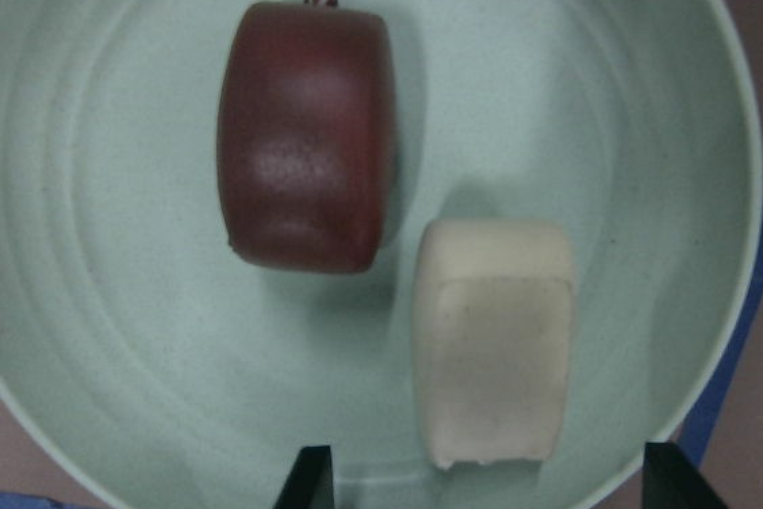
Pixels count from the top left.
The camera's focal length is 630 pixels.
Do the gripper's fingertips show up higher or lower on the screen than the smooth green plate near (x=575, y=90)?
lower

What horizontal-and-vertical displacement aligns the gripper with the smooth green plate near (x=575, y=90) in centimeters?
2.4cm right, 9.7cm up

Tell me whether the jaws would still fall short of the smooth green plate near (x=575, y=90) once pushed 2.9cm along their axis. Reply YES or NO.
NO

